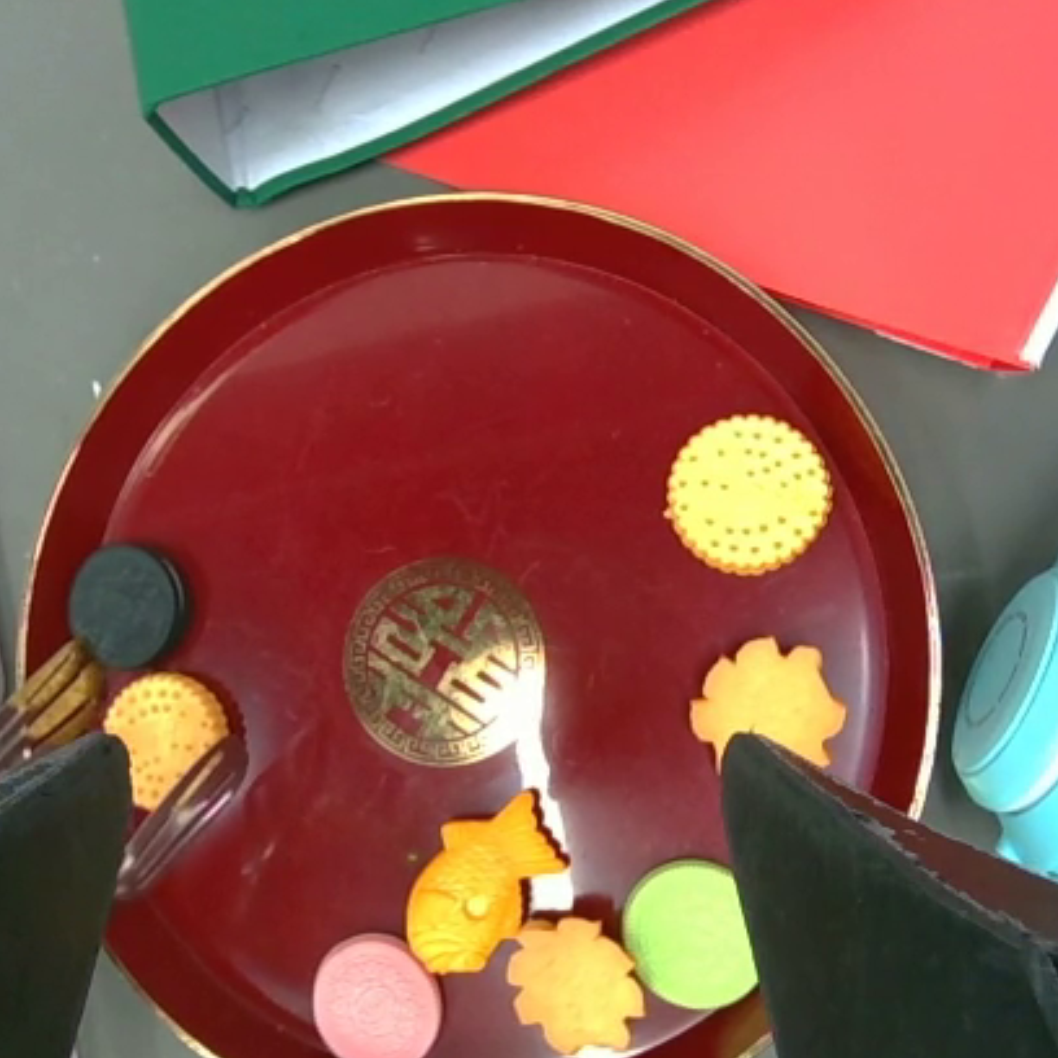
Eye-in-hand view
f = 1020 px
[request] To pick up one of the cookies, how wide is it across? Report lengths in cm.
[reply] I'd put it at 3.9 cm.
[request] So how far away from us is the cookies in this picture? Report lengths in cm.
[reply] I'd say 31.0 cm.
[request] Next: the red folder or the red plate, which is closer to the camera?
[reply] The red folder, I think.
